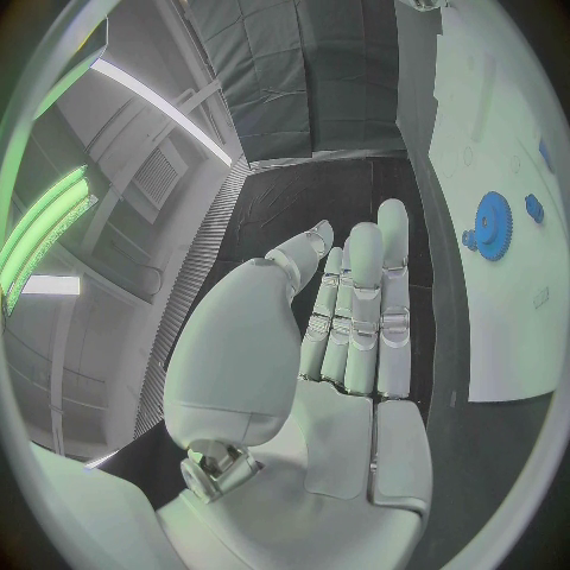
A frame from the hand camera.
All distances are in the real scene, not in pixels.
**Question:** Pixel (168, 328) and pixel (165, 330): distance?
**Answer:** 0.035 m

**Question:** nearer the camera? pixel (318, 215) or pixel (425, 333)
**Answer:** Pixel (425, 333)

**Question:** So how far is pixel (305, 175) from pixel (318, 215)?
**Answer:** 0.367 m

